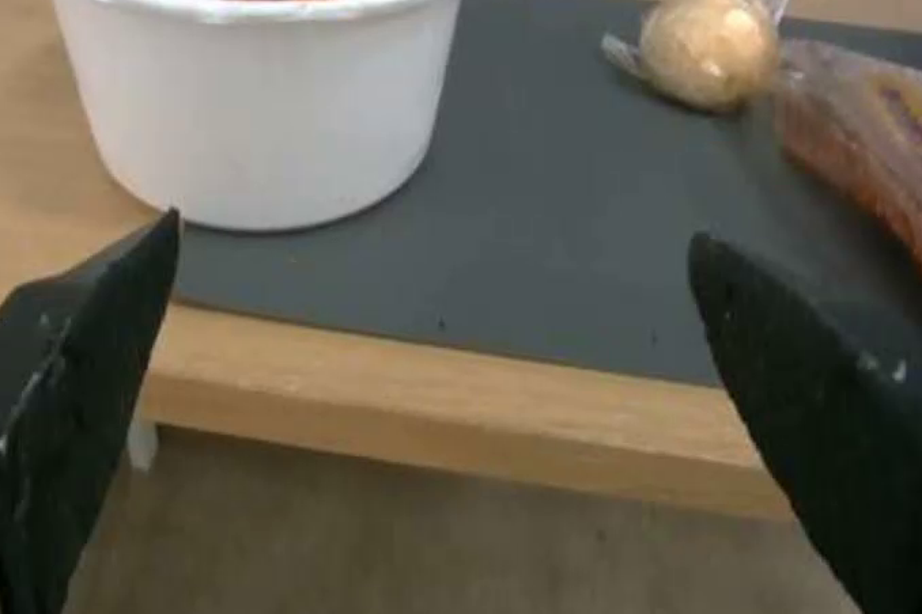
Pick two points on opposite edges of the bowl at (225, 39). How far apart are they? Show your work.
True span ≈ 17.7 cm
Endpoints: (62, 34), (452, 46)
Span in the image = sqrt((452 - 62)^2 + (46 - 34)^2) = 390 px
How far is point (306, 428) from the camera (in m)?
0.27
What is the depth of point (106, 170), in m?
0.35
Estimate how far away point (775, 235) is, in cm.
34.2
